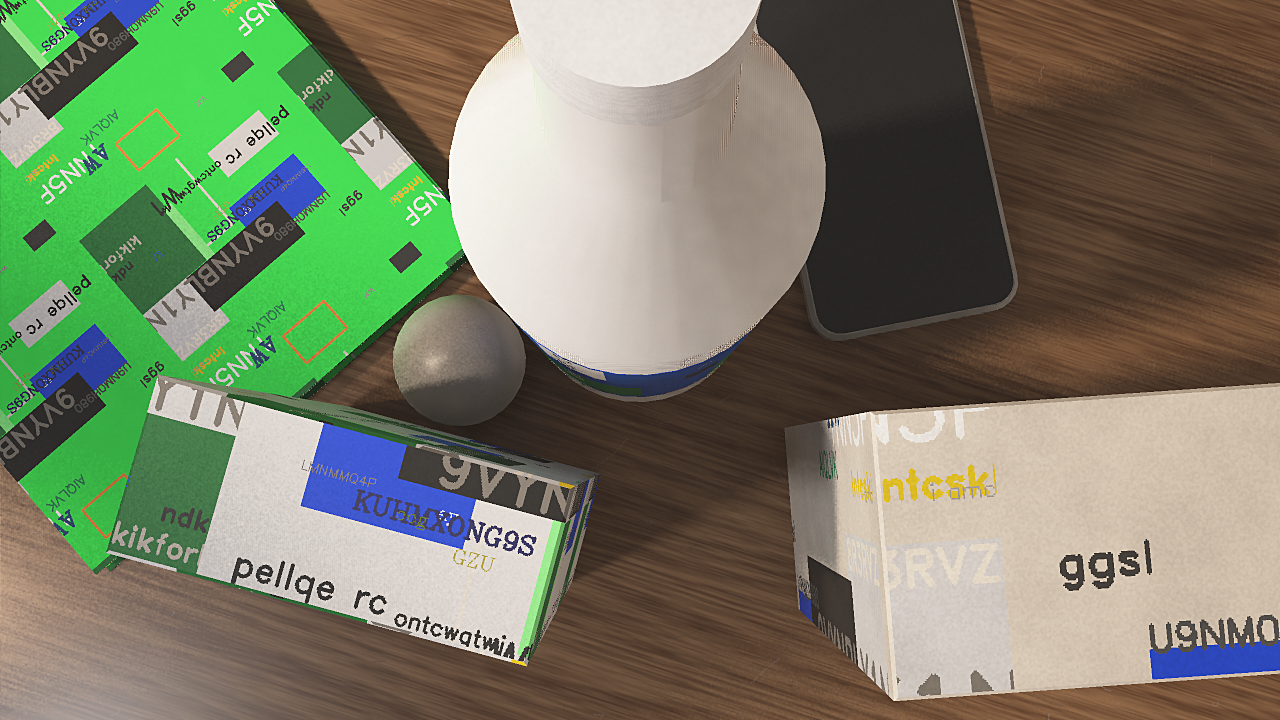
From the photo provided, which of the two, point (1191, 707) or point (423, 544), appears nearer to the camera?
point (423, 544)

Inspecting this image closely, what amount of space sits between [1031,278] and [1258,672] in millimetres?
197

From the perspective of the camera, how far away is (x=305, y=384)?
0.432 m

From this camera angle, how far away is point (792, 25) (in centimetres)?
44.5

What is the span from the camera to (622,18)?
0.146m

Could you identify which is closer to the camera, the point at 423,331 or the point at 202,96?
the point at 423,331

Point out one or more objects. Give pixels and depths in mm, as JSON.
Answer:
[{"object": "bottle", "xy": [637, 186], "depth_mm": 197}, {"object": "ball", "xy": [459, 360], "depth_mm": 402}]

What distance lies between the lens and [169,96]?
439 millimetres

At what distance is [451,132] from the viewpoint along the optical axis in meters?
0.451

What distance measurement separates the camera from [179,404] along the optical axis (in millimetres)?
268

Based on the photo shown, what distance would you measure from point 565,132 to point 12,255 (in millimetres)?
322

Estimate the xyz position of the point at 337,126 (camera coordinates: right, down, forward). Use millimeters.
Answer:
(-102, -79, 438)

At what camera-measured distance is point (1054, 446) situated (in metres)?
0.277

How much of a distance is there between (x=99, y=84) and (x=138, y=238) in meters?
0.055

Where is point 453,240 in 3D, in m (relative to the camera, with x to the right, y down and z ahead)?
(-0.062, -0.040, 0.435)

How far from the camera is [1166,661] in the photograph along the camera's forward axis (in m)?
0.274

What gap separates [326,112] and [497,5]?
0.071 m

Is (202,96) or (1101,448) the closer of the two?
(1101,448)
